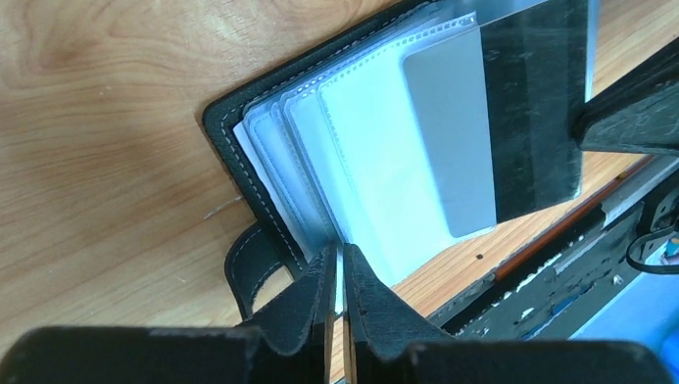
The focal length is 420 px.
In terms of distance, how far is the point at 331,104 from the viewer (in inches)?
4.72

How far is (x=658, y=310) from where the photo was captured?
48.1cm

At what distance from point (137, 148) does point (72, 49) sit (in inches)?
1.03

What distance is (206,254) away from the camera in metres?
0.13

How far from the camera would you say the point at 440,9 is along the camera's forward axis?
12.9 centimetres

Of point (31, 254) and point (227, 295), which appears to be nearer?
point (31, 254)

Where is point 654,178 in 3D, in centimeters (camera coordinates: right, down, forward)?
(23.4, -1.0, 31.0)

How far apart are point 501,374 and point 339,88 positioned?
0.10 m

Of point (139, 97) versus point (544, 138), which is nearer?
point (139, 97)

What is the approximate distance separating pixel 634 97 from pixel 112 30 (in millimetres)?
147

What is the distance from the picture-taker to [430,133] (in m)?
0.14

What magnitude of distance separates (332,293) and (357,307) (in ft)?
0.07

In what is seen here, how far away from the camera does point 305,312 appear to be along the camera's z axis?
3.38 inches

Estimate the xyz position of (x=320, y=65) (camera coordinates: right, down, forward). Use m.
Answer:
(-0.005, -0.036, 0.120)

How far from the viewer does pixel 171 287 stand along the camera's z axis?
13.1 cm

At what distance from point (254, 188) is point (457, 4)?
0.08 metres

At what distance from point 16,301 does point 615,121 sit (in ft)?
0.60

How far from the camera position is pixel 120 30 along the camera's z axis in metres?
0.10

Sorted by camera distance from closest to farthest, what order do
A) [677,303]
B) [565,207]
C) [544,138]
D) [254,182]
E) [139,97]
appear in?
[139,97], [254,182], [544,138], [565,207], [677,303]

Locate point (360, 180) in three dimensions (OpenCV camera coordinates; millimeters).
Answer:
(7, -4, 136)

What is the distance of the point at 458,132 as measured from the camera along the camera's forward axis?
141mm

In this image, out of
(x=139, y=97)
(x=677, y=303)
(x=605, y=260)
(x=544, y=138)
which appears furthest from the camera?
(x=677, y=303)
